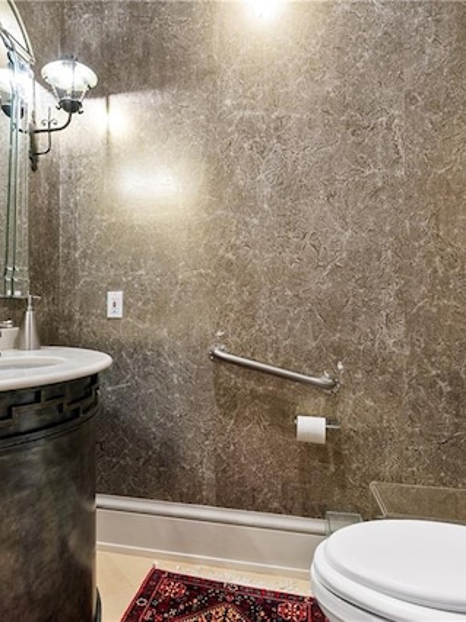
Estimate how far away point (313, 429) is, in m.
1.606
